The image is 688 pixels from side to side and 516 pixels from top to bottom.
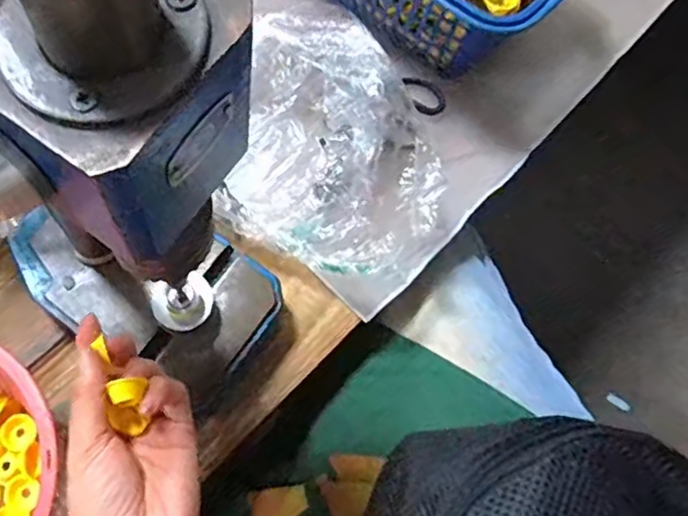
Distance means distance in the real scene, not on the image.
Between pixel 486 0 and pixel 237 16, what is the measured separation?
405 millimetres

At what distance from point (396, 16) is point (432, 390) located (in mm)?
308

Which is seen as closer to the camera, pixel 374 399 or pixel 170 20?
pixel 170 20

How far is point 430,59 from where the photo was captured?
0.572 metres

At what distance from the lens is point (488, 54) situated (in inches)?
24.55

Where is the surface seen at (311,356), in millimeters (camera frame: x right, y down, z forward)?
(-28, 74, 505)

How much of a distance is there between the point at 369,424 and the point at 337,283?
0.110 metres

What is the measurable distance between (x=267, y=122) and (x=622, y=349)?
89.3cm

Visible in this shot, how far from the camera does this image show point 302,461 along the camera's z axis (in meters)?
0.507

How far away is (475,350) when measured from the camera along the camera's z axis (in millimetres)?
548

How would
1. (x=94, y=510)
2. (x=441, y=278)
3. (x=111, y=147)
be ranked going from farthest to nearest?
(x=441, y=278), (x=94, y=510), (x=111, y=147)

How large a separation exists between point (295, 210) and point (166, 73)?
0.381 meters

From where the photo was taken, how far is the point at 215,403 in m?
0.470

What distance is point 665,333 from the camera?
1224 mm

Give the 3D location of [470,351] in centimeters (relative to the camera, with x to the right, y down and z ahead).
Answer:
(9.6, 7.2, 54.7)

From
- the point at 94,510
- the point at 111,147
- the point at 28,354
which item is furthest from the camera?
the point at 28,354

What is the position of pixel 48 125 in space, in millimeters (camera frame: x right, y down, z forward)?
(-72, -32, 144)

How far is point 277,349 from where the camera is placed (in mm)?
504

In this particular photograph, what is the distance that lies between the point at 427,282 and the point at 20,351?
34.2cm

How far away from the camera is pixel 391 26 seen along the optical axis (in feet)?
1.845

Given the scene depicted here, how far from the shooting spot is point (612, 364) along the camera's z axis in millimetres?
1202

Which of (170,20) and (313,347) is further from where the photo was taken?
(313,347)

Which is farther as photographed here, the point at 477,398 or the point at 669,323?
the point at 669,323
